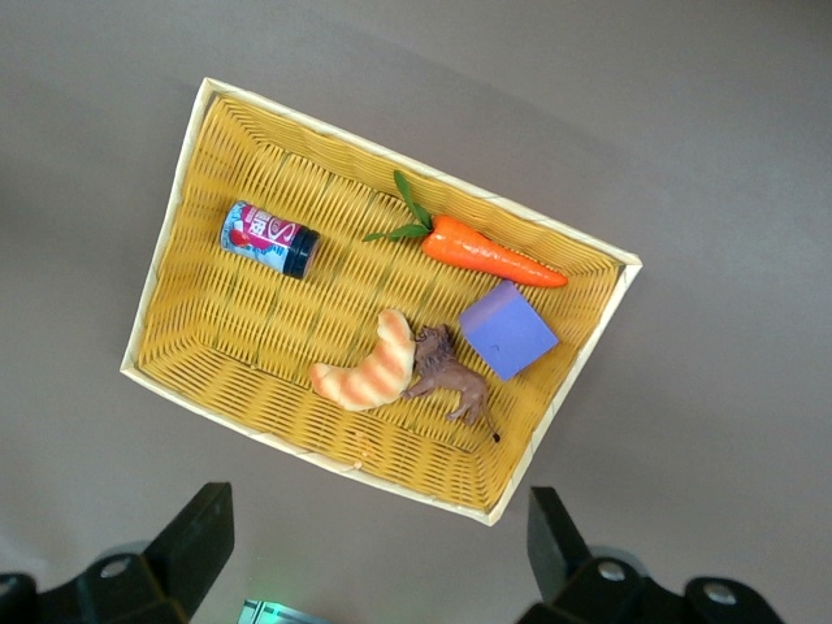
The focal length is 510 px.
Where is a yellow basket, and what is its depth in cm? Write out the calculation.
Pixel: (195, 260)
Opposite edges: (163, 228), (565, 395)
Apparent size = sqrt((565 - 163)^2 + (395 - 228)^2) = 435 px
Real size ≈ 38.0 cm
Distance = focal length * real size / apparent size = 510 * 38.0 / 435 = 44.6 cm
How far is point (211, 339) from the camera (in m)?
0.516
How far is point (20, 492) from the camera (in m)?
0.569
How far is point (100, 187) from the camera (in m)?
0.480
